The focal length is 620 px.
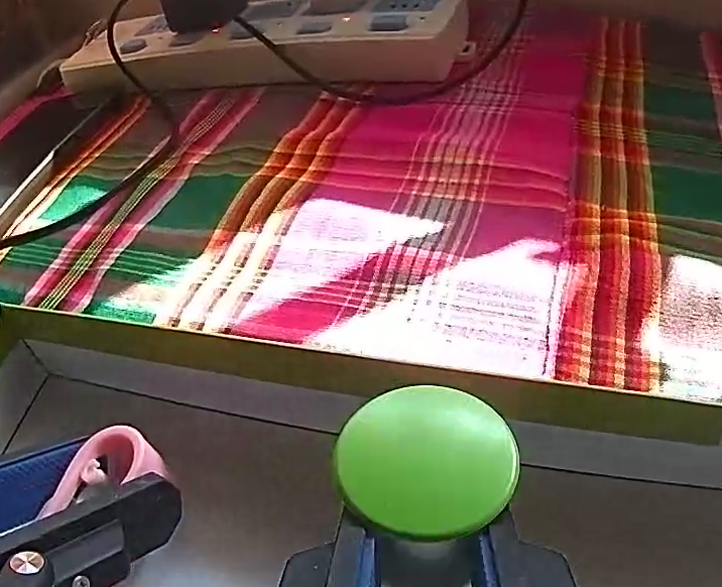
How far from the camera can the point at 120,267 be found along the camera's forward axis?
0.228m

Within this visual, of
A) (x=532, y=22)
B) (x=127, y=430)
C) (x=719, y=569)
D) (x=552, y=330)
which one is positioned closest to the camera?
(x=719, y=569)

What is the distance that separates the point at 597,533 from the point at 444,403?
0.181 feet

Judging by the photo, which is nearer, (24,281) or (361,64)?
(24,281)

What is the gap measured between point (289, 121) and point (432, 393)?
205 millimetres

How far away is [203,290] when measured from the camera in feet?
0.693

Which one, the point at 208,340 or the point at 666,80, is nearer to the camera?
the point at 208,340

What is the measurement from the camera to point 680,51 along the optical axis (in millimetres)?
303

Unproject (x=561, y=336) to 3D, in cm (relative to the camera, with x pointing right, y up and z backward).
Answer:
(5.8, -1.2, -17.5)

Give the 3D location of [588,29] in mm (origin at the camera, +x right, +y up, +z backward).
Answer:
(132, 161, -331)

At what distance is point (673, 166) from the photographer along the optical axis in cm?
22.8

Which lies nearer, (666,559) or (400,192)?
(666,559)

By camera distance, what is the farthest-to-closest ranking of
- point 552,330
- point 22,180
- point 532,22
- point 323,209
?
point 532,22 > point 22,180 > point 323,209 > point 552,330

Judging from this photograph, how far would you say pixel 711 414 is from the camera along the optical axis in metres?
0.111

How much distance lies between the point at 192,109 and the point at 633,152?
0.745 feet

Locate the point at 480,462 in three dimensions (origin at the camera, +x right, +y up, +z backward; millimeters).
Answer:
(21, -29, -104)

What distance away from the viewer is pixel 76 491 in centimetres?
13.8

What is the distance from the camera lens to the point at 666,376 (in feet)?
0.522

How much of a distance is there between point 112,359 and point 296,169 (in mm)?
119

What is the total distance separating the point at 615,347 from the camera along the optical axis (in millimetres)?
169

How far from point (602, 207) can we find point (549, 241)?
0.099 ft

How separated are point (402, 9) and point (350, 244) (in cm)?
16.9

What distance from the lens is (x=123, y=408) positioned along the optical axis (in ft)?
0.587
